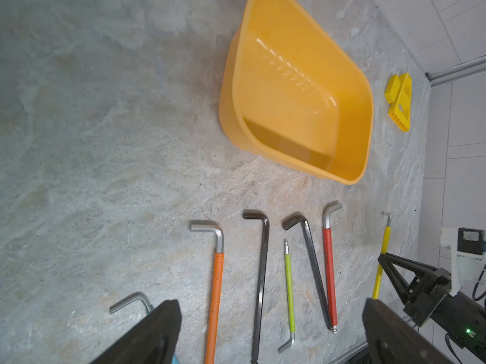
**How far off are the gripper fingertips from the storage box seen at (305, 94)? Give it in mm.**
About 299 mm from the storage box seen at (305, 94).

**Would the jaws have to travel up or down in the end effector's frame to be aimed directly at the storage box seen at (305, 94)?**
For pointing at the storage box seen at (305, 94), the required vertical shift in gripper coordinates is up.

